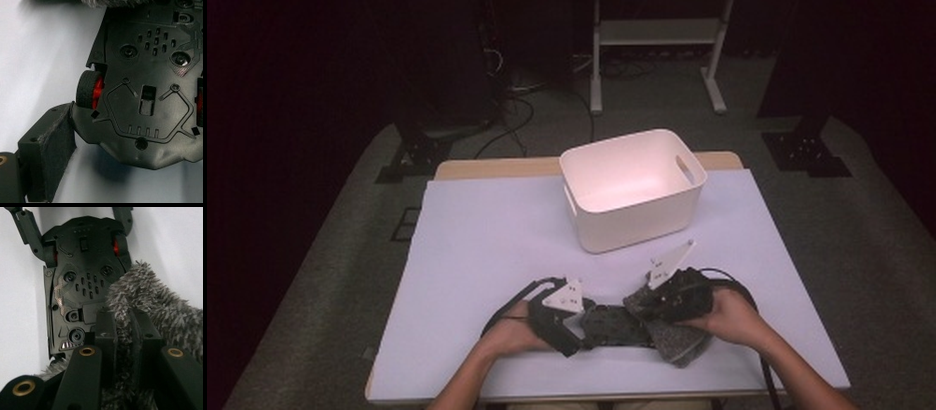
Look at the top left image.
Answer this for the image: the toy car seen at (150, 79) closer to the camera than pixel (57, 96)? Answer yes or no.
yes
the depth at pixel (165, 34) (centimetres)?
9.8 cm
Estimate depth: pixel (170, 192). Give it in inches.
3.9 in
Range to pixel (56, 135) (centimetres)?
7.5 cm
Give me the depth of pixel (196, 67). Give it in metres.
0.087 m
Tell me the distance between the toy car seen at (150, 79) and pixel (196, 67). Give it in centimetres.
2.2 cm
